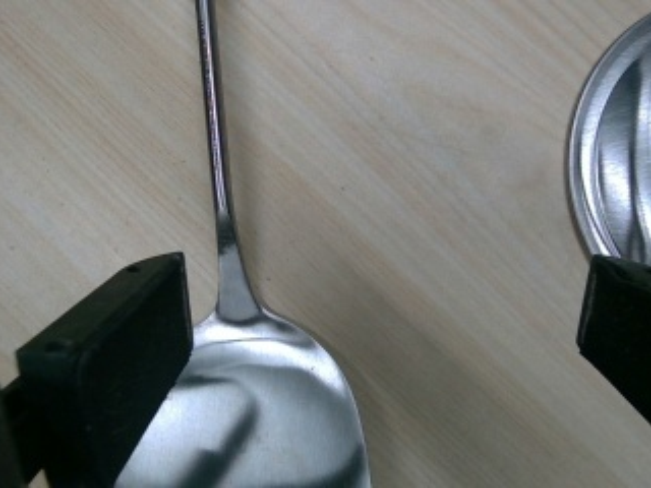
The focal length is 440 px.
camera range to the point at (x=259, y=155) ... 16.8 centimetres
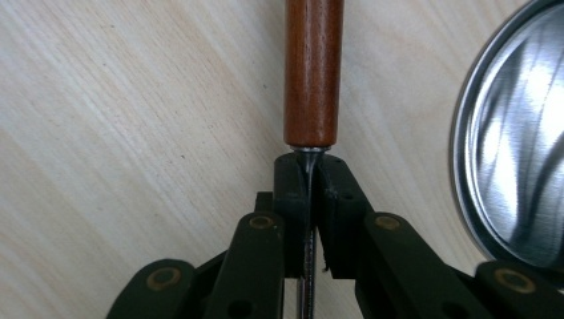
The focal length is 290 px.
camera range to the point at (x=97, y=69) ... 10.8 centimetres
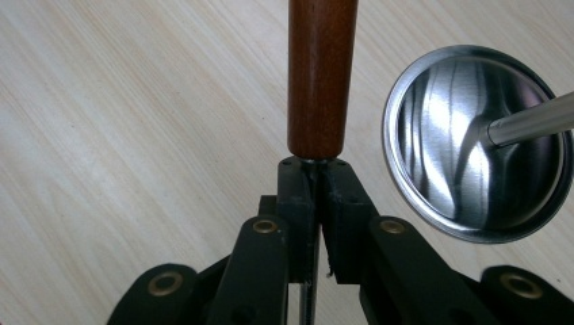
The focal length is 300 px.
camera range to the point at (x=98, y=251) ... 17.9 centimetres
